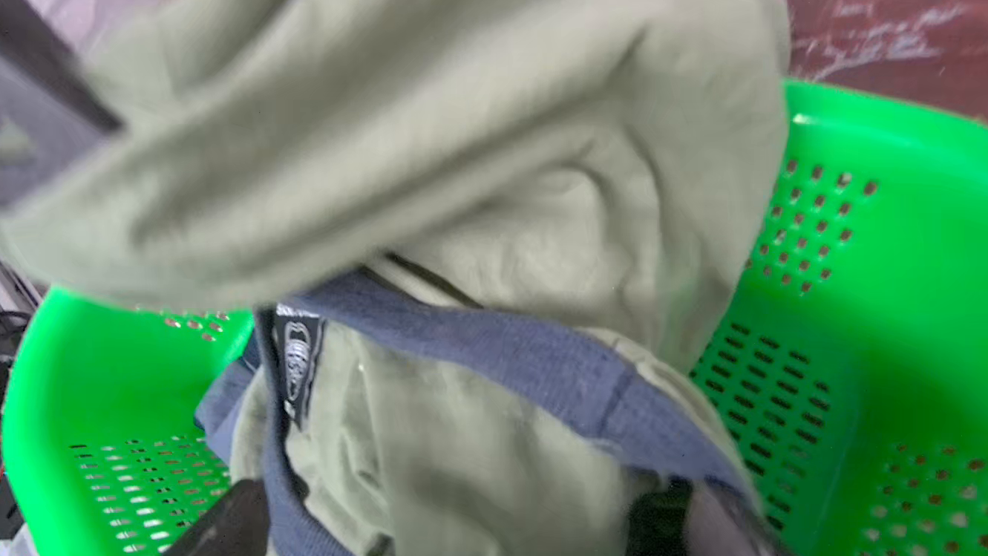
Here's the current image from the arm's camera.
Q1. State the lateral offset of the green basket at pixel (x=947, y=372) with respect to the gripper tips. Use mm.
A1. 141 mm right, approximately.

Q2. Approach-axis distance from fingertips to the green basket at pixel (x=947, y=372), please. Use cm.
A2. Roughly 5.3 cm.

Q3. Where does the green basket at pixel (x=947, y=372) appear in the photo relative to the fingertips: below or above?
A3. The green basket at pixel (x=947, y=372) appears above the fingertips in the photo.

